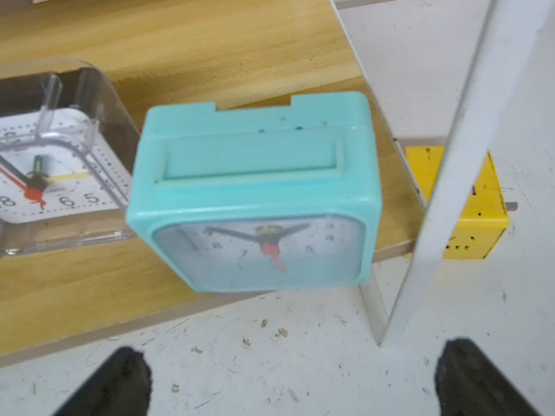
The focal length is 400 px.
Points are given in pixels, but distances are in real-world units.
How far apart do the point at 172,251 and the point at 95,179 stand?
4.3 centimetres

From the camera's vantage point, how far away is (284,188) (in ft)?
0.326

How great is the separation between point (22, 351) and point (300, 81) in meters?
0.148

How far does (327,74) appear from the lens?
0.188 m

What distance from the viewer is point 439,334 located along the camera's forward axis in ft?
0.934

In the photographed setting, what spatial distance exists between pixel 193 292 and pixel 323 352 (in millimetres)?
168

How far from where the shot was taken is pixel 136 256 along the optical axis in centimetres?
15.6

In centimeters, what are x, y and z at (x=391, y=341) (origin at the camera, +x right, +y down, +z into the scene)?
(7.5, 7.9, 27.6)

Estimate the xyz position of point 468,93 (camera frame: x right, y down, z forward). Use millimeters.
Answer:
(41, -23, 83)

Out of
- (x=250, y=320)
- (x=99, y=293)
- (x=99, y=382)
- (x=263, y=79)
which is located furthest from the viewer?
(x=250, y=320)

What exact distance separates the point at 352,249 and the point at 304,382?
18.7 centimetres

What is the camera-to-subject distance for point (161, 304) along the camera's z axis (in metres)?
0.146

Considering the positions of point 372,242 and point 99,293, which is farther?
point 99,293

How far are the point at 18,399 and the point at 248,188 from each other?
0.289 m

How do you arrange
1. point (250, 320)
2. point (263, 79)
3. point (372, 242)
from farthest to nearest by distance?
point (250, 320) → point (263, 79) → point (372, 242)

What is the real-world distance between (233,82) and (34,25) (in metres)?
0.141

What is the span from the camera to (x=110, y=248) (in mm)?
158

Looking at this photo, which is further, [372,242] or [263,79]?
[263,79]

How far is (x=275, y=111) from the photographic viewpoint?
0.108 metres

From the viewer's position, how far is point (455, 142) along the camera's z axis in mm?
96

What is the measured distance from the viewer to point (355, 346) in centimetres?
28.8

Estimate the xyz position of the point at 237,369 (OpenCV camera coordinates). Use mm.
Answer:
(-26, 99, 291)
